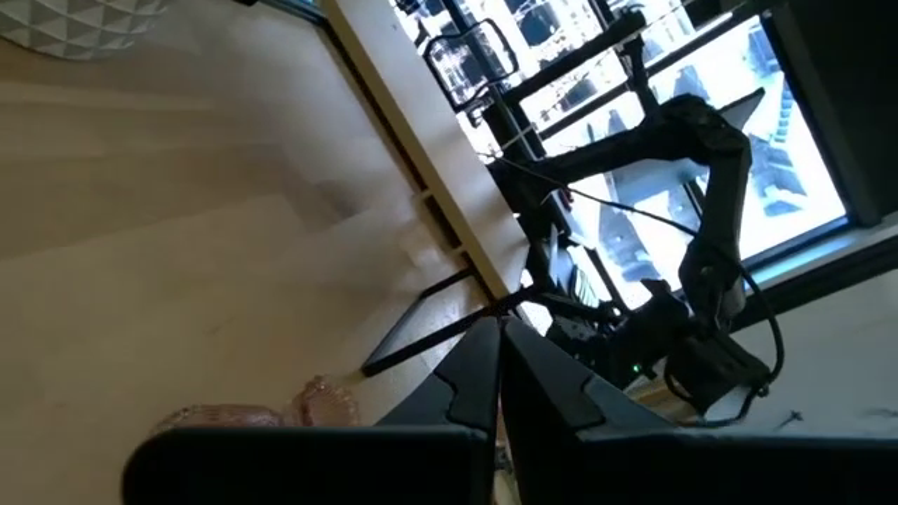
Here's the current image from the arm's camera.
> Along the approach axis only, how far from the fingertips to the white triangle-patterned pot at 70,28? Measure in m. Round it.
0.19 m
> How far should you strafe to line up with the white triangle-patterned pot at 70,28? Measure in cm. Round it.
Left by 23 cm
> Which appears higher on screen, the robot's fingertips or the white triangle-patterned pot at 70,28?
The white triangle-patterned pot at 70,28
